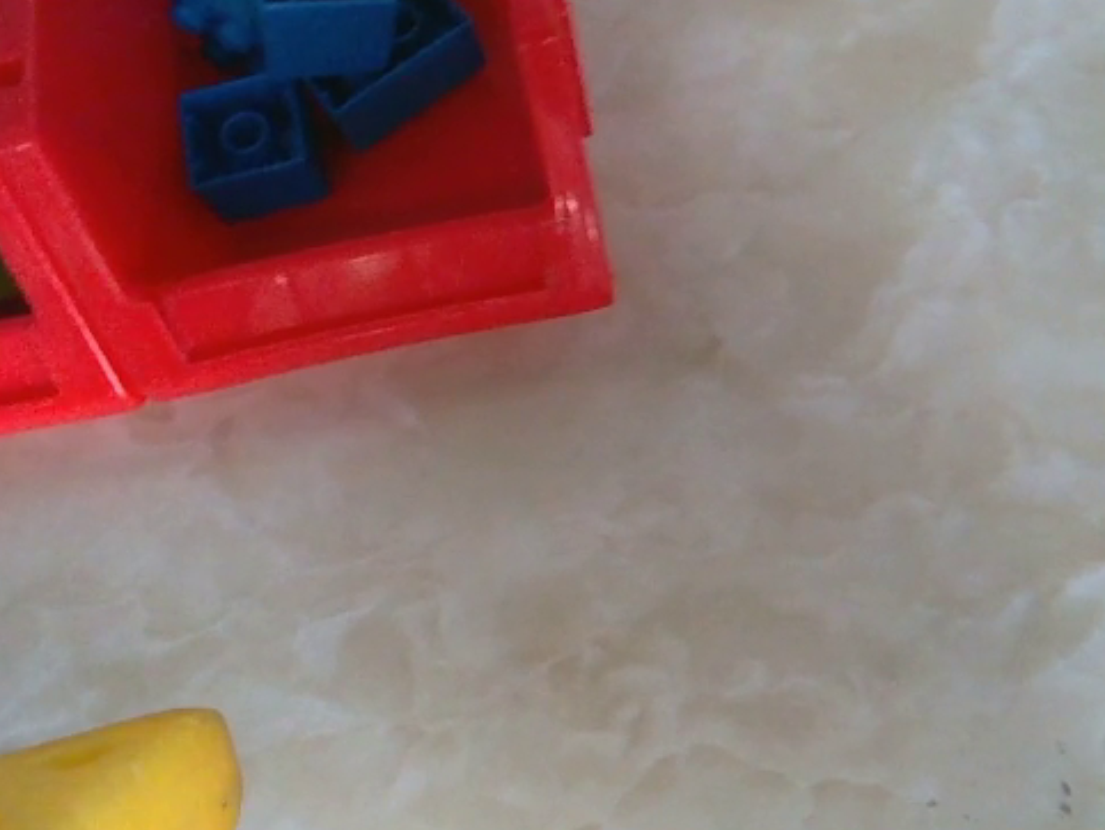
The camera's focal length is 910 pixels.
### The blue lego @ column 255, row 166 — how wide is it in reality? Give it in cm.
3.3 cm

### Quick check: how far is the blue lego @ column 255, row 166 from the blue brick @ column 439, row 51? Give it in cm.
6.0 cm

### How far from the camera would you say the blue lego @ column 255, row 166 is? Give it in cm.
24.9 cm

